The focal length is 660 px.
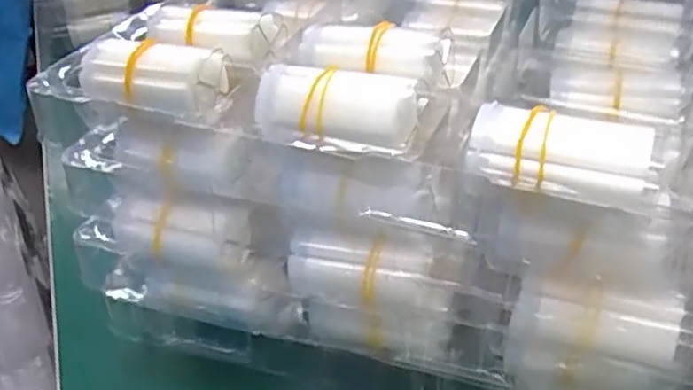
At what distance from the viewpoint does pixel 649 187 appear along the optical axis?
23.4cm

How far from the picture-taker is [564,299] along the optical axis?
284 millimetres

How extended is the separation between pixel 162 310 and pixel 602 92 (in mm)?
263

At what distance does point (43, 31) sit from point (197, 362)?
0.52 meters

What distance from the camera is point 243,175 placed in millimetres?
323

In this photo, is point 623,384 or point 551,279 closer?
point 551,279

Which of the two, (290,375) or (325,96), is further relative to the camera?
(290,375)

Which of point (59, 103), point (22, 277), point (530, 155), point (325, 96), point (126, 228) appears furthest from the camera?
point (22, 277)

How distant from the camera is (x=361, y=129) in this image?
0.905ft

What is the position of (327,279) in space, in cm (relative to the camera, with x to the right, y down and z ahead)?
(-0.9, 4.0, 31.5)

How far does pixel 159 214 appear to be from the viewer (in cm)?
34.2

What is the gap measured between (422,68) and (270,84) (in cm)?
7.1

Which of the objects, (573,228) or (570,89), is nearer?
(573,228)

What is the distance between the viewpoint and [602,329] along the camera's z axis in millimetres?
274

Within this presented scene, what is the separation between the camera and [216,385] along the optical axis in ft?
1.29

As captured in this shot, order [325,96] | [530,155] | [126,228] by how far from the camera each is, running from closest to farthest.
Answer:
[530,155] → [325,96] → [126,228]

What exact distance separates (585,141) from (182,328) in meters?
0.24

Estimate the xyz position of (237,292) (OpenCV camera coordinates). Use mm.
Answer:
(-58, 52, 352)

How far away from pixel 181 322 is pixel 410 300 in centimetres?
14.1

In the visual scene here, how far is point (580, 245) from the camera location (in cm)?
26.8

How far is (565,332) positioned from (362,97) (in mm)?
131

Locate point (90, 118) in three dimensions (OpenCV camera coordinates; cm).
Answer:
(-12.9, -3.9, 33.6)

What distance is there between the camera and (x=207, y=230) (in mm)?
327
